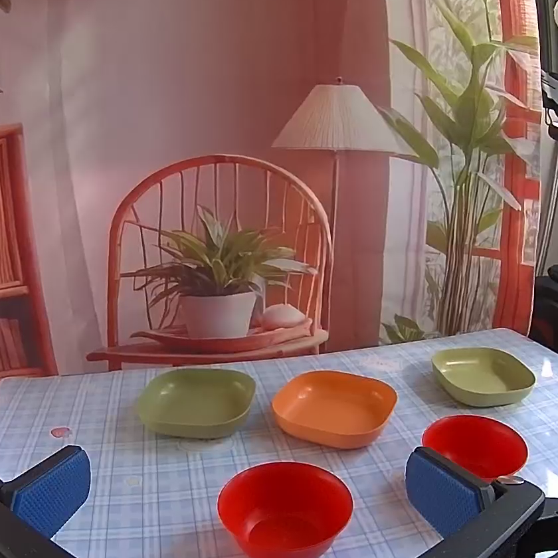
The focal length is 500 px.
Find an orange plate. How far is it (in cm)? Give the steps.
Pixel: (327, 406)
Endpoints: (277, 394), (386, 421)
Span in the image = sqrt((386 - 277)**2 + (421 - 394)**2) = 112 px
Real span ~ 14.6 cm
Distance from the camera = focal length * real span / span in the image = 500 * 14.6 / 112 = 65.2 cm
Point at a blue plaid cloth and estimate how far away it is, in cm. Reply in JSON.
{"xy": [146, 527], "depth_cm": 45.7}
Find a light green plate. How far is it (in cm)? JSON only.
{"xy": [478, 376], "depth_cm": 70.8}
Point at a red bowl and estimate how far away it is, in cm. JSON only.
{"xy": [286, 511], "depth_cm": 45.7}
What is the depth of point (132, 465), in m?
0.55
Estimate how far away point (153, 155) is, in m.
0.80
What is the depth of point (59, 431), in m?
0.61
